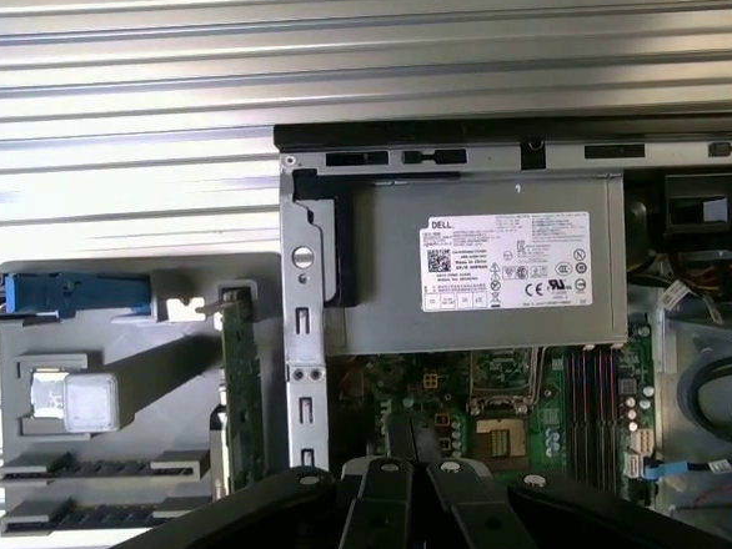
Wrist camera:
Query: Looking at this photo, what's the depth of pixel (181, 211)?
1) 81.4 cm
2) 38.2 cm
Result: 2)
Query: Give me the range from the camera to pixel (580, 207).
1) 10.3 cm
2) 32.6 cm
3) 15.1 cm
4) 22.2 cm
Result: 4)
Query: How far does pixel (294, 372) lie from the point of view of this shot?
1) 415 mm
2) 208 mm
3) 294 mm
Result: 2)
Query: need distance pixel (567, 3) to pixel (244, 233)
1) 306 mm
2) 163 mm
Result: 1)
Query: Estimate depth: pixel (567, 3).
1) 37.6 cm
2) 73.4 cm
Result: 1)
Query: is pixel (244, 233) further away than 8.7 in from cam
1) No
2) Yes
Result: 2)
